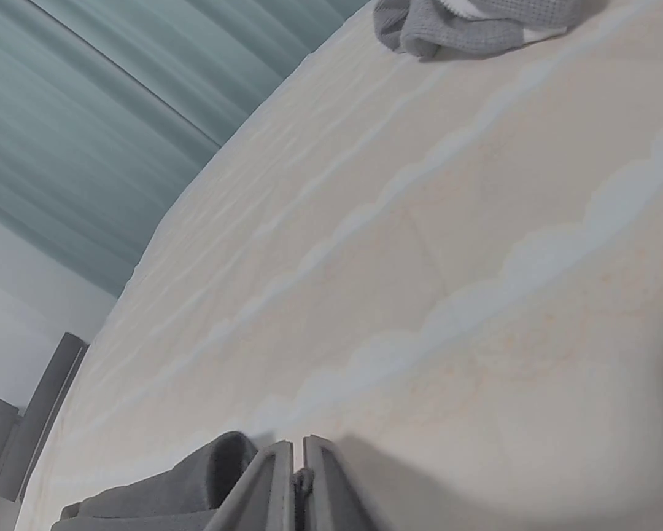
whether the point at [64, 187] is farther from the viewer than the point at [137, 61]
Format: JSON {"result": true}
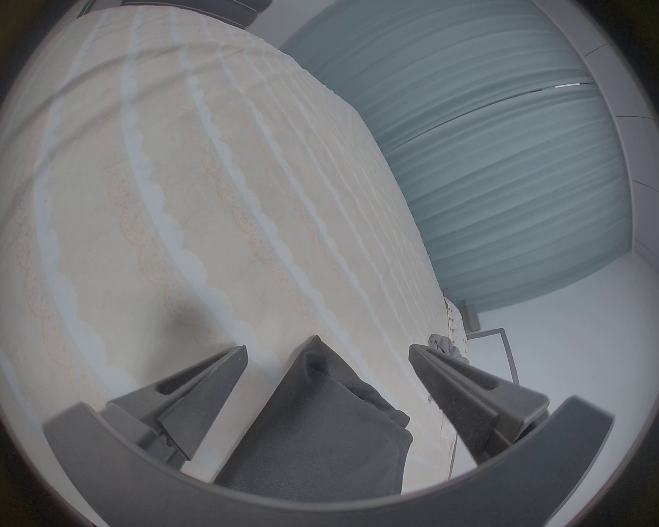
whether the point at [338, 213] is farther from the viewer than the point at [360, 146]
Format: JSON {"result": false}
